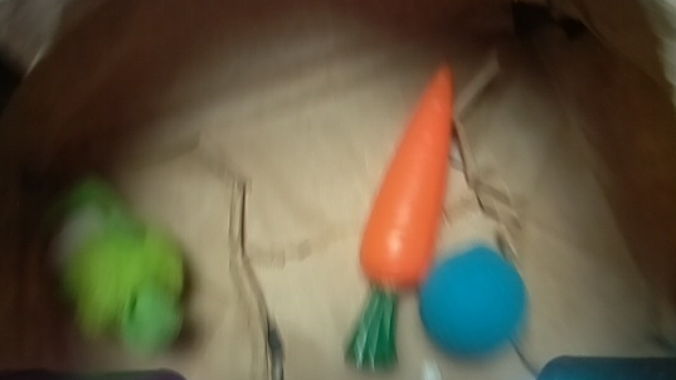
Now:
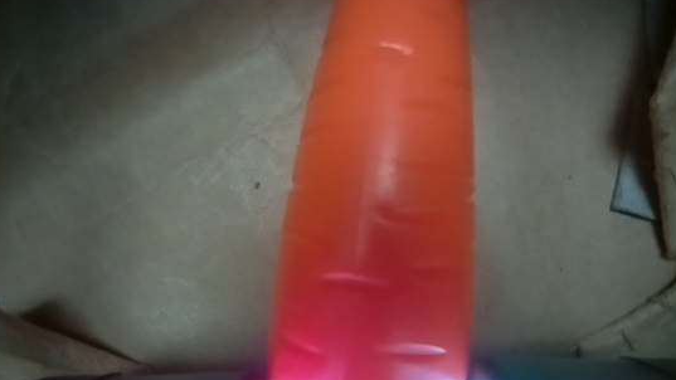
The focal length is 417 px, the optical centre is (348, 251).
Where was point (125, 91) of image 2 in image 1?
[252, 84]
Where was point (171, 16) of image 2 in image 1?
[276, 60]
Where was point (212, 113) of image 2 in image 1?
[283, 99]
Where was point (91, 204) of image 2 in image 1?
[227, 124]
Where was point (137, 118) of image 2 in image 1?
[254, 95]
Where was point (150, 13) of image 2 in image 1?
[268, 57]
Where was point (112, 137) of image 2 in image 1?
[242, 100]
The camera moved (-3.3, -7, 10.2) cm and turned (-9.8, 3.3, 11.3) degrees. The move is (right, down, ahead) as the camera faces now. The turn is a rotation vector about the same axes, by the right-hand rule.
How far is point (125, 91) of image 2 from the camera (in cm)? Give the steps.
Same point in image 1: (252, 84)
Lens distortion: too large to triangulate
Estimated depth ≈ 7.7 cm
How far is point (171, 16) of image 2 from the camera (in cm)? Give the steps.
Same point in image 1: (276, 60)
Lens distortion: too large to triangulate
Estimated depth ≈ 7.6 cm
